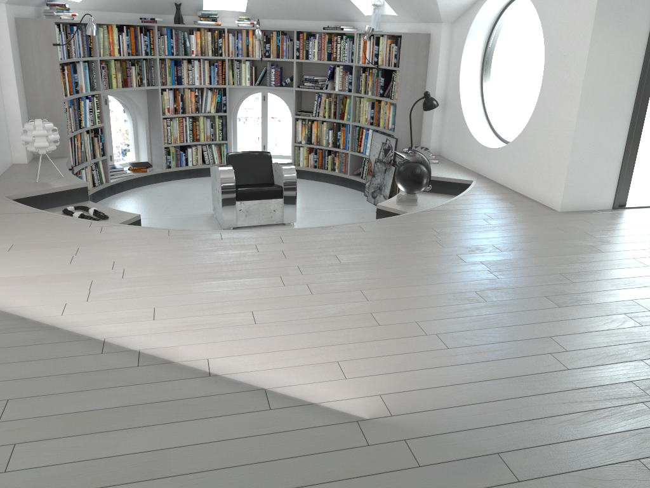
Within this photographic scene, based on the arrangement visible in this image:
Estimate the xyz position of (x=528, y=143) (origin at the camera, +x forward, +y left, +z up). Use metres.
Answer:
(5.01, -1.81, 0.74)

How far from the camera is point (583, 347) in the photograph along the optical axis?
2.60 m

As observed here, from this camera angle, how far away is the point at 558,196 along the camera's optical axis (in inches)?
183

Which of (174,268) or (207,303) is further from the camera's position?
(174,268)

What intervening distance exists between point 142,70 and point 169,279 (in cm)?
489

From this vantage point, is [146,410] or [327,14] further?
[327,14]

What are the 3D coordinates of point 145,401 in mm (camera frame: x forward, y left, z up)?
(2116, 677, -654)

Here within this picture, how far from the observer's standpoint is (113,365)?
2.33 metres

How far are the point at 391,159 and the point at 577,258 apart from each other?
134 inches

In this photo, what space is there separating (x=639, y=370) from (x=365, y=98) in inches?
215

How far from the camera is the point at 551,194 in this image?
474 centimetres

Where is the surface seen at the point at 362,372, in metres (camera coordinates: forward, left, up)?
(2.35, -0.16, -0.61)

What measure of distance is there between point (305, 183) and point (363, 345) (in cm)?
555

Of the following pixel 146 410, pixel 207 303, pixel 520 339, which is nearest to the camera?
pixel 146 410

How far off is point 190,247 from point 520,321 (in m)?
2.04

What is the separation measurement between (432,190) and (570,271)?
2.40 meters

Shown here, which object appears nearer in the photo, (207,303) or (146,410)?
(146,410)

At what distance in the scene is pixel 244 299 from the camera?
9.64ft

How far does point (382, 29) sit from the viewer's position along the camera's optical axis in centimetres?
725

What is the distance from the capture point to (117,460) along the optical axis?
1.82 metres

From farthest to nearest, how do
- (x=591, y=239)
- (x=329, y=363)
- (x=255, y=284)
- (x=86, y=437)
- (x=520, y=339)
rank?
(x=591, y=239) → (x=255, y=284) → (x=520, y=339) → (x=329, y=363) → (x=86, y=437)

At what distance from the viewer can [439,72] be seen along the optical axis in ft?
20.9

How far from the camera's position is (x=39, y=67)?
18.3 ft
